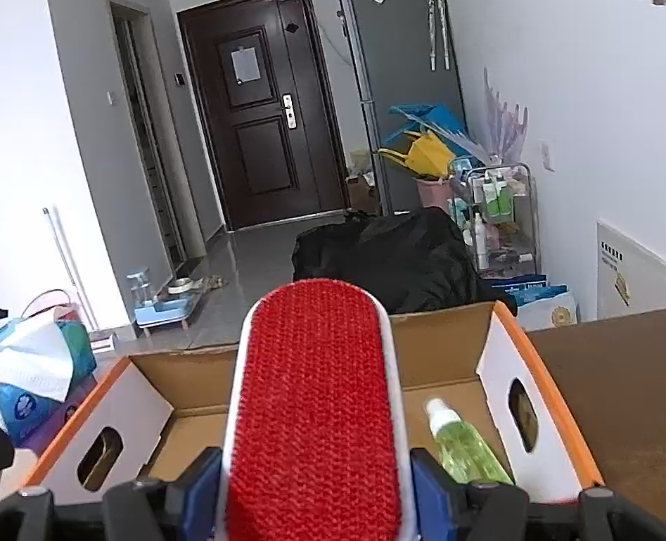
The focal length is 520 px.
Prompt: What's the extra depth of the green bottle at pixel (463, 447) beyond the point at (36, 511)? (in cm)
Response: 23.9 cm

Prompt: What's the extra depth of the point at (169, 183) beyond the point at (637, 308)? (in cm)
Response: 267.5 cm

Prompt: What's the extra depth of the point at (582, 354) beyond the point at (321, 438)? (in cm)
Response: 30.6 cm

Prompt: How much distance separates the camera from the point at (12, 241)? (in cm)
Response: 252.8 cm

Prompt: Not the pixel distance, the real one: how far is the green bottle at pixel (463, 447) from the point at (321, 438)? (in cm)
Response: 21.2 cm

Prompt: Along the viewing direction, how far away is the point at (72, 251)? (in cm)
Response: 256.5 cm

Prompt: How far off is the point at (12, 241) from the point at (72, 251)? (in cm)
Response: 39.9 cm

